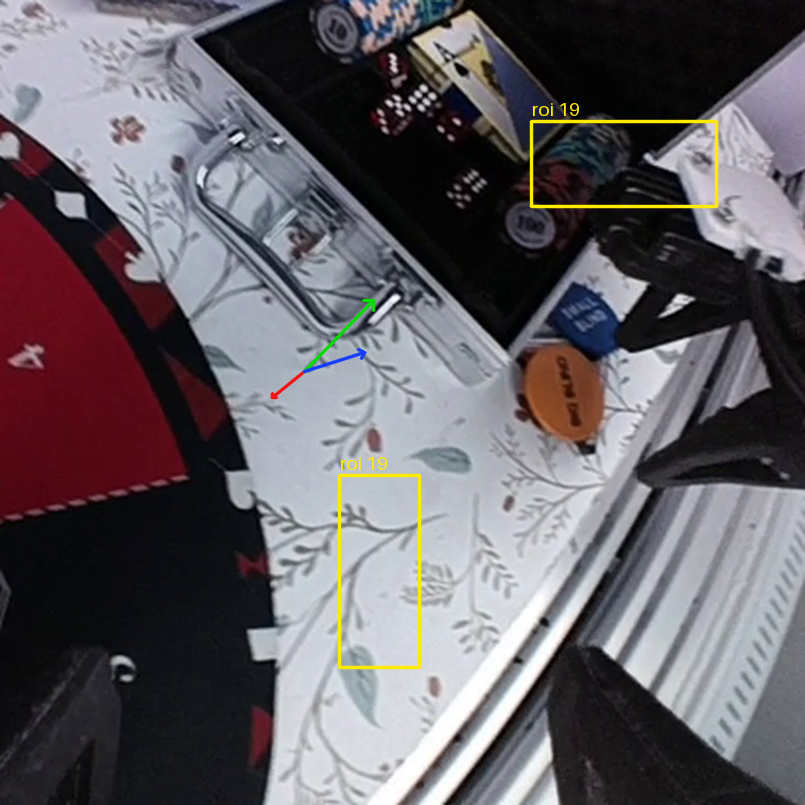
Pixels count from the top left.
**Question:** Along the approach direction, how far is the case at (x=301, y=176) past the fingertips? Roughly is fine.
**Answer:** About 223 millimeters

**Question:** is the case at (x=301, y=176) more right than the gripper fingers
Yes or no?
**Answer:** No

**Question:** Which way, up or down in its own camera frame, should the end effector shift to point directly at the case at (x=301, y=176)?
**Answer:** Up

